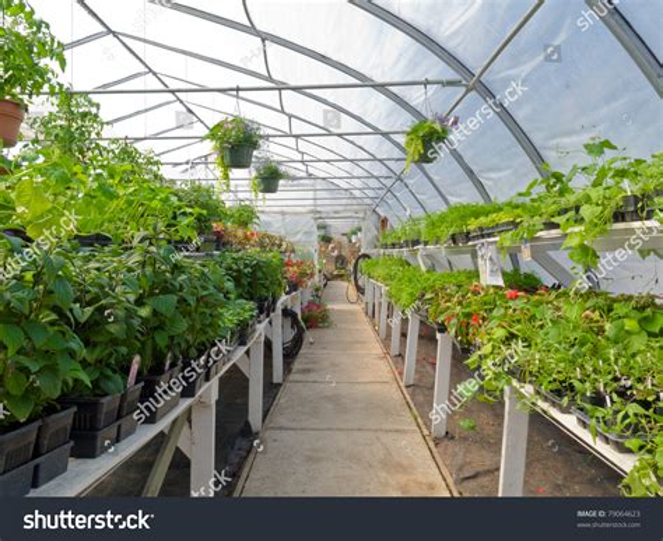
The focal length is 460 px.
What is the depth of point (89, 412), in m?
1.13
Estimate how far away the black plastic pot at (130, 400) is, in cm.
127.2
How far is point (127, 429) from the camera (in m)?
1.27
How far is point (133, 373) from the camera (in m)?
1.28
